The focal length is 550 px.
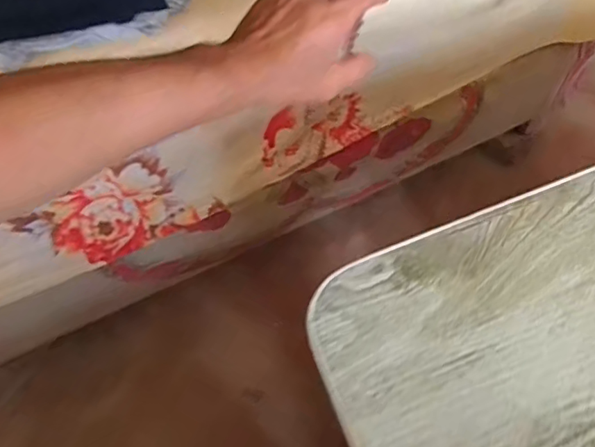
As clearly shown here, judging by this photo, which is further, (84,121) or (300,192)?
(300,192)

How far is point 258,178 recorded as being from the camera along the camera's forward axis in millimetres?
732

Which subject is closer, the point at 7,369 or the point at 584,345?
the point at 584,345

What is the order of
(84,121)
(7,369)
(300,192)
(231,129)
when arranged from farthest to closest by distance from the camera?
(7,369) > (300,192) > (231,129) > (84,121)

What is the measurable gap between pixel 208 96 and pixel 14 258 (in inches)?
16.97

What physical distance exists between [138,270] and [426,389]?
0.55 metres

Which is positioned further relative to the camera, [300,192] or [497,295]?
[300,192]

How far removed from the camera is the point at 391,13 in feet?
2.02

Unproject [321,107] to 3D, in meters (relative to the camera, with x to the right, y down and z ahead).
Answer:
(0.031, -0.152, 0.701)

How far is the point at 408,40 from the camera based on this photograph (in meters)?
0.66

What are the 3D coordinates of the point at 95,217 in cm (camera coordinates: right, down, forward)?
(-23.9, -1.0, 67.0)

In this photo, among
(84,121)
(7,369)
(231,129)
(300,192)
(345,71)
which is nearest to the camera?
(84,121)

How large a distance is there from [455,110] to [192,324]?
1.850 feet

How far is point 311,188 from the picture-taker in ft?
2.61

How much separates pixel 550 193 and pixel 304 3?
216 mm

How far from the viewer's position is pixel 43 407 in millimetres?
934

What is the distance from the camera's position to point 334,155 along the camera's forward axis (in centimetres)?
76.0

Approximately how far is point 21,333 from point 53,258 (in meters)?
0.17

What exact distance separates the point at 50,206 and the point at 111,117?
35.7 cm

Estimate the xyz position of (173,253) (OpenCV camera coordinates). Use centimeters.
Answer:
(-17.0, 3.8, 77.8)

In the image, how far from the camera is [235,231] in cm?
80.0

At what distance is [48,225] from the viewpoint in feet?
2.15

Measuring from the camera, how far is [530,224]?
350 mm
